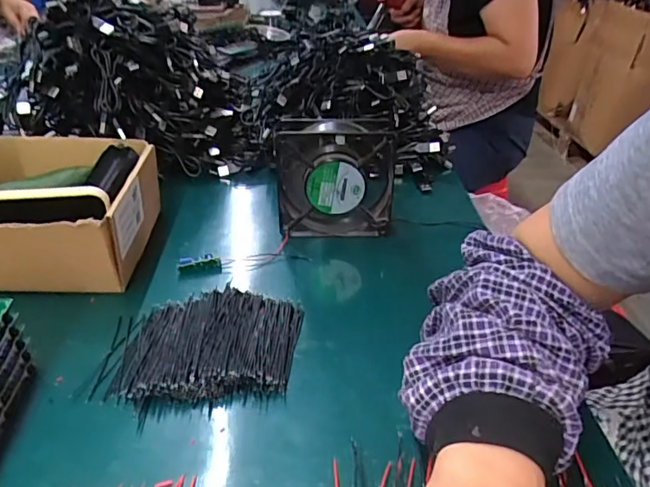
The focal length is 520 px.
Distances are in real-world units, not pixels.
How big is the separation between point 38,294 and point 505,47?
96.0cm

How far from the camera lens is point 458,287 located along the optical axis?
37.5cm

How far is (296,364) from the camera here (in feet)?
1.322

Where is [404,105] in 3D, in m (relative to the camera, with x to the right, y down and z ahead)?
(0.105, -0.182, 0.682)

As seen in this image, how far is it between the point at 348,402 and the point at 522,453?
14.7 centimetres

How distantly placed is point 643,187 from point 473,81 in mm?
925

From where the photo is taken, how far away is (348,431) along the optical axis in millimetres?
354

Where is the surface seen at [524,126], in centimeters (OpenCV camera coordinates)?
(46.0, -27.1, 119.1)

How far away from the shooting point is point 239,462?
33.4 centimetres

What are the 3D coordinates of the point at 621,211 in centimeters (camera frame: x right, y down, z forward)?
(17.5, -1.9, 30.4)

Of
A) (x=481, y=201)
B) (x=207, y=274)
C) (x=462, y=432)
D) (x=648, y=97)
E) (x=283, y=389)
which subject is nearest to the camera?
(x=462, y=432)

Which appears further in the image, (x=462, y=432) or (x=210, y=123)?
(x=210, y=123)

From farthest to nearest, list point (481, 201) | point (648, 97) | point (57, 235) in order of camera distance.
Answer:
point (648, 97) → point (481, 201) → point (57, 235)

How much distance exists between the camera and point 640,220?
0.299 m

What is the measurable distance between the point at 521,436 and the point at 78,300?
1.289ft

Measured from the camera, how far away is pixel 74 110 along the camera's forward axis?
600mm

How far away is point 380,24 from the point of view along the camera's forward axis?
1.201m

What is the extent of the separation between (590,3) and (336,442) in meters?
2.248

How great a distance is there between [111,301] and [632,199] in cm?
41.8

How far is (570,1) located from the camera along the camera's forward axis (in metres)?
2.078

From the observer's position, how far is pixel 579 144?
84.28 inches

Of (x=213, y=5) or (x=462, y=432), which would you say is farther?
(x=213, y=5)
